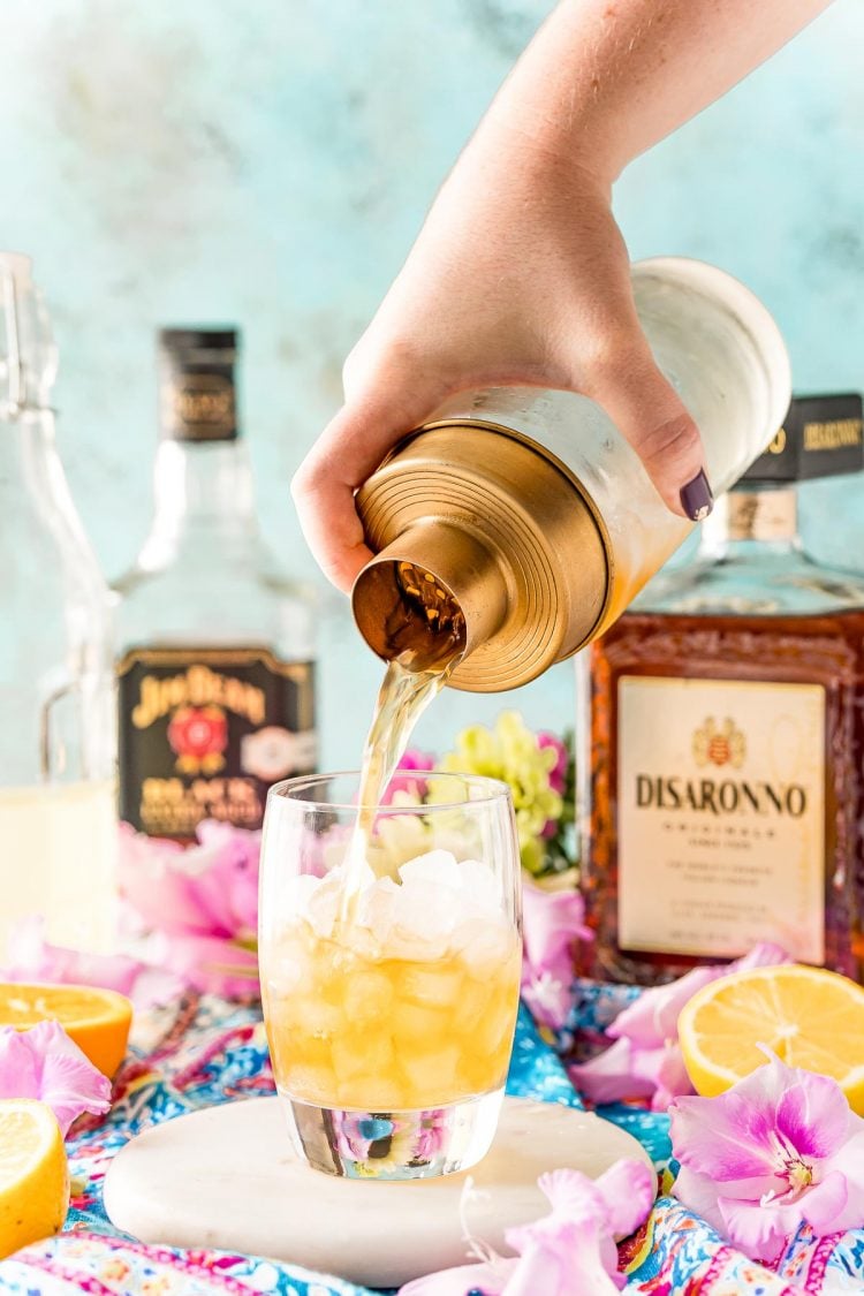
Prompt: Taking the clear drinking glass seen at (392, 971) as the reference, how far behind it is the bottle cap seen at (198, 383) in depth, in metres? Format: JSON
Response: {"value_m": 0.400}

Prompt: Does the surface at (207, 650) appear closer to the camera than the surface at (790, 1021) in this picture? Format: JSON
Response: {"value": false}

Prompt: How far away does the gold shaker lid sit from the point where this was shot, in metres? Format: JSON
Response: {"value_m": 0.783}

